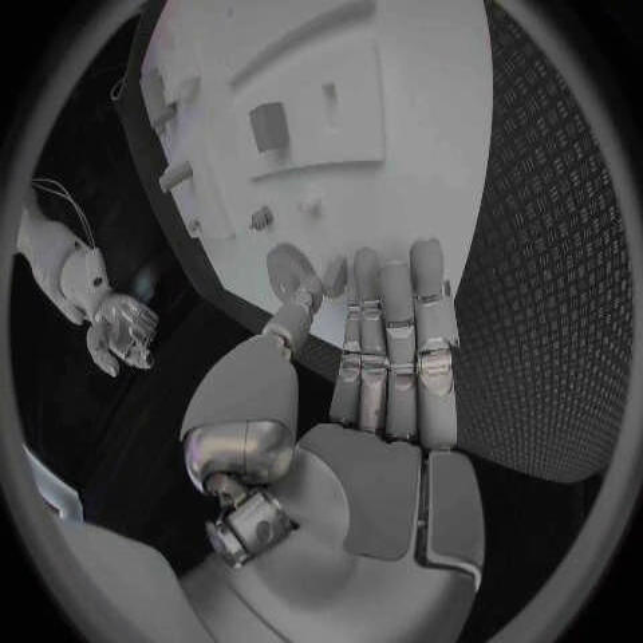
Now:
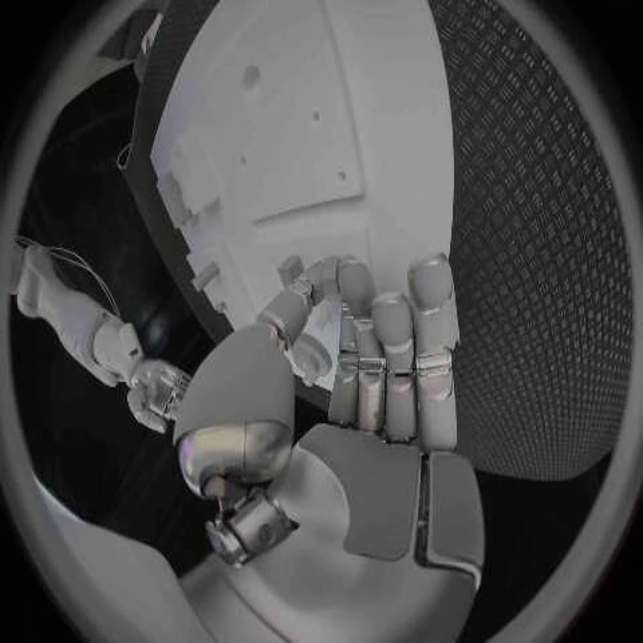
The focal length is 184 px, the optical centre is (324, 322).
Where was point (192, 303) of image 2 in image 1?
[174, 243]
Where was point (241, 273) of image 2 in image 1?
[216, 169]
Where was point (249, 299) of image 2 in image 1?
[223, 204]
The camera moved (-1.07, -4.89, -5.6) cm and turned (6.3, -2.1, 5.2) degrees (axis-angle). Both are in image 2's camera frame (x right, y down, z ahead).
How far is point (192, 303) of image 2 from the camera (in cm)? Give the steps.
In image 1: (174, 243)
Lens distortion: too large to triangulate
Depth by eye: about 49.5 cm
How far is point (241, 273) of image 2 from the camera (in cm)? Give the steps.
In image 1: (216, 169)
Lens distortion: too large to triangulate
Depth by eye: about 21.4 cm
